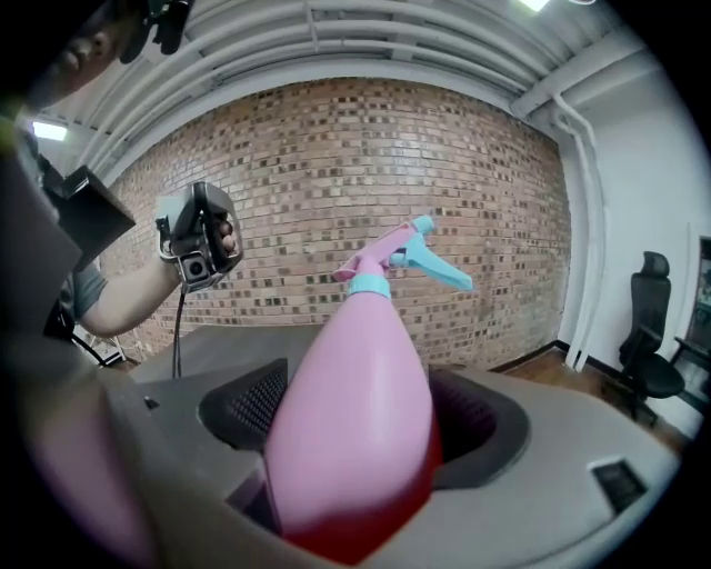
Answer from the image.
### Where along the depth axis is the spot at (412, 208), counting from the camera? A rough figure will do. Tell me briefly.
Somewhere near 91 centimeters.

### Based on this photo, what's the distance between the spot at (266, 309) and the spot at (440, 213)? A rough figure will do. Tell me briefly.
Best guess: 124 centimeters.

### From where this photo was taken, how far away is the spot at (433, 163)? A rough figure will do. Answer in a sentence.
I'd estimate 86 centimeters.

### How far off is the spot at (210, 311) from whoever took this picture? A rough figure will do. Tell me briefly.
Roughly 98 centimeters.

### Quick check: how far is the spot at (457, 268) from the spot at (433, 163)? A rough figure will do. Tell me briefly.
Estimated: 68 centimeters.

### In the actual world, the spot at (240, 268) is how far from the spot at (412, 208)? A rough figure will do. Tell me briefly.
Straight line: 112 centimeters.

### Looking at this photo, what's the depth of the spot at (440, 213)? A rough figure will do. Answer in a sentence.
It's about 92 centimeters away.

